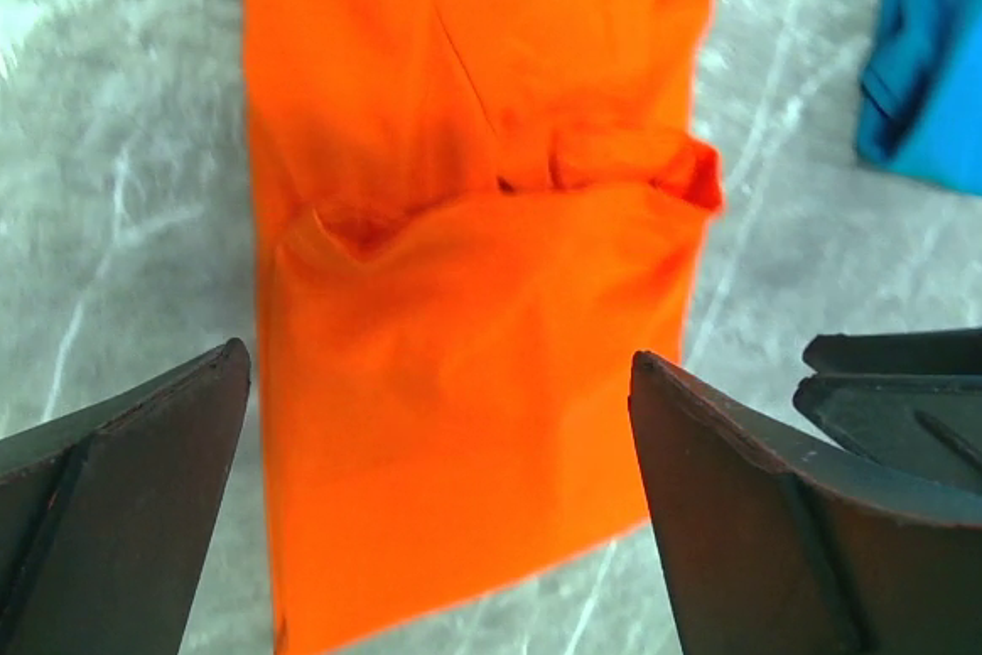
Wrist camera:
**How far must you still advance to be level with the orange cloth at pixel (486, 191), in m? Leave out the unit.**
0.097

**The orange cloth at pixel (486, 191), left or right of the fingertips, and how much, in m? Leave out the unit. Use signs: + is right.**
0.013

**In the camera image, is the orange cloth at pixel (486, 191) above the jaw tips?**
yes

